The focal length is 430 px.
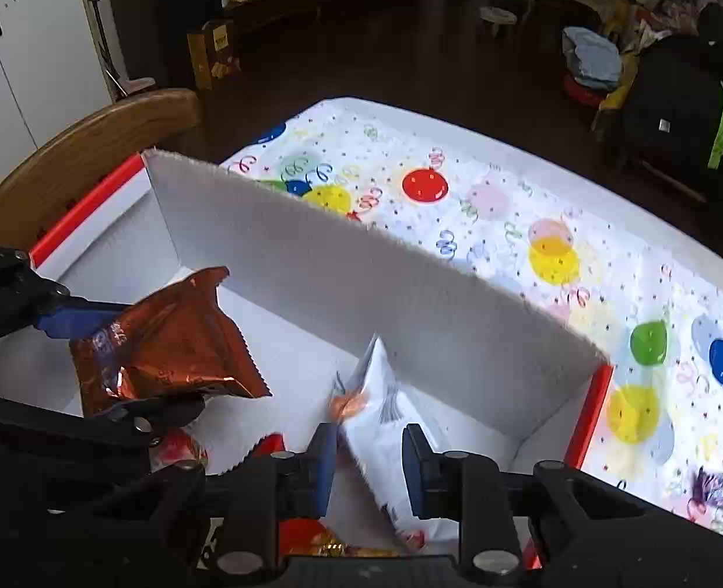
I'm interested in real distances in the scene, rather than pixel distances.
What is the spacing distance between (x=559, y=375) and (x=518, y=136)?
1.795m

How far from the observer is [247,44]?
226.7 centimetres

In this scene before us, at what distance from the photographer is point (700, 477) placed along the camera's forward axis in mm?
223

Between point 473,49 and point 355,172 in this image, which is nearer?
point 355,172

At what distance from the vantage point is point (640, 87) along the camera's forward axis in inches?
49.46

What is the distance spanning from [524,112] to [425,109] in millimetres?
493

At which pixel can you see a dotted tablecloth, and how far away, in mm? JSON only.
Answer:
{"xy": [548, 232], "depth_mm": 355}

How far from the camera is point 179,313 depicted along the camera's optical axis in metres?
0.182

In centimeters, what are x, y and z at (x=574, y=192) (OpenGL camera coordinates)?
(21.2, 10.6, -39.3)

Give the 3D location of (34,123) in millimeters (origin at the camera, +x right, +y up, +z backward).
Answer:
(-1292, 711, -1277)

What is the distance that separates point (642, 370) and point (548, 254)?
0.123m

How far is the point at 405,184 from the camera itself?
0.381 m

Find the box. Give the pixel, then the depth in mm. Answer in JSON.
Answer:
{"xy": [373, 290], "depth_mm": 221}

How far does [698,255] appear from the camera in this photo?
0.357 m

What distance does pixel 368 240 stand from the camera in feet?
0.651

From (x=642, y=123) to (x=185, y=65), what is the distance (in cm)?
204.3

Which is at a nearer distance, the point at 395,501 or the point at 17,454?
the point at 17,454

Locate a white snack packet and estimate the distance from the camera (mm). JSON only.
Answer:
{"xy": [385, 401], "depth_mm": 208}

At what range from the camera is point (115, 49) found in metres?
1.714

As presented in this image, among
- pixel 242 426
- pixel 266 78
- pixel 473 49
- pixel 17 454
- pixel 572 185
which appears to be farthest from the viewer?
pixel 473 49
